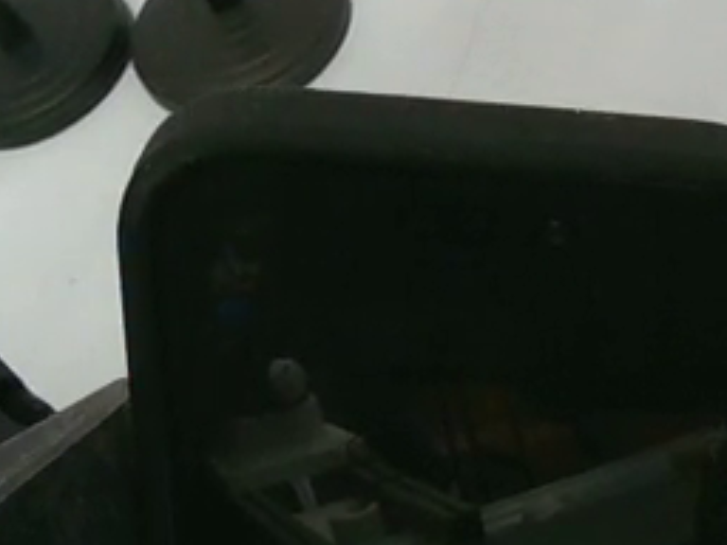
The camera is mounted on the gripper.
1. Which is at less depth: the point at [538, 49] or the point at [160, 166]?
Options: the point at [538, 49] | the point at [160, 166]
the point at [160, 166]
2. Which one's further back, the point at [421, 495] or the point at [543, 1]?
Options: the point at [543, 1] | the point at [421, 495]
the point at [543, 1]
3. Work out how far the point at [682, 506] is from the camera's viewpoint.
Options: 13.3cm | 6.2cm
13.3cm
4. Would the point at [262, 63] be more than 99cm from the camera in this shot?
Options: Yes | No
No
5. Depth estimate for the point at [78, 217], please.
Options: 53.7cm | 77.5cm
53.7cm
